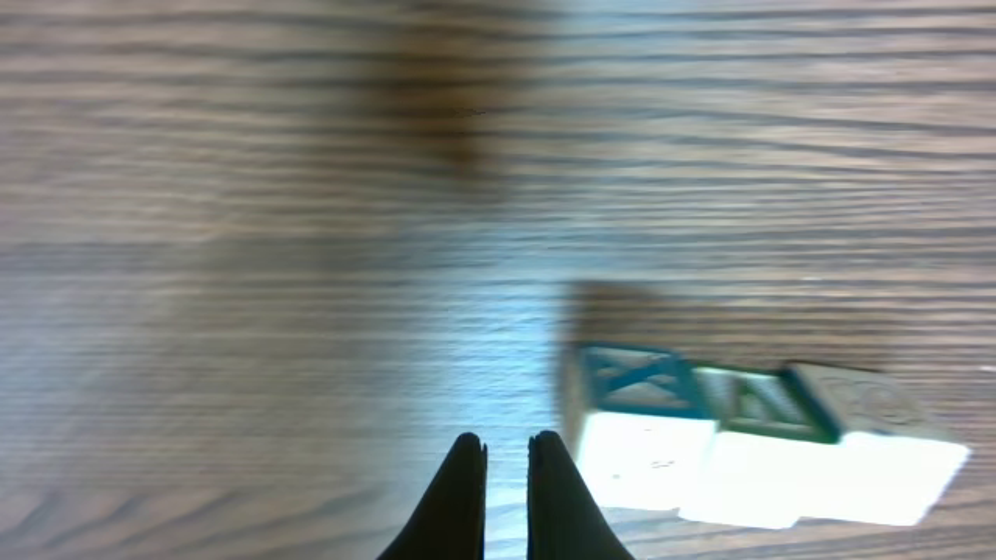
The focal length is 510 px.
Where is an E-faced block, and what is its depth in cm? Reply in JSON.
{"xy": [641, 427], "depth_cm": 11.8}
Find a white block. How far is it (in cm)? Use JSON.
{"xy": [900, 458], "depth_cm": 12.1}
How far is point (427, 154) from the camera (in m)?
0.119
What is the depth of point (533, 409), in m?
0.154
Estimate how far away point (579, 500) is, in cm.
6.9
